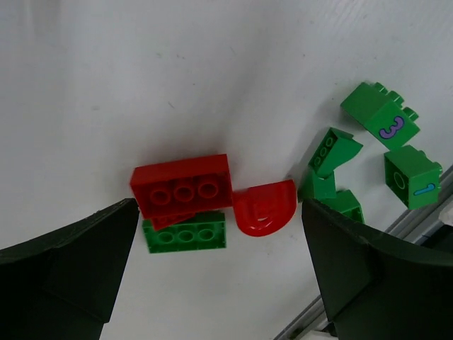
If the dark green lego at (x=376, y=108) were turned to face toward the small red lego at (x=265, y=208), which way would it face in the image, left or right?
Left.
Is the list [the small red lego at (x=265, y=208), the dark green lego at (x=376, y=108)] already sorted by image x from smallest to largest, with x growing rightward?
Yes.
If this image loads line by line from the bottom up, which of the green brick at (x=413, y=175) or the dark green lego at (x=376, y=108) appears on screen first?
The green brick.
If this photo were flipped left to right, which half would the green brick at (x=413, y=175) appear in, left or right?
Left.
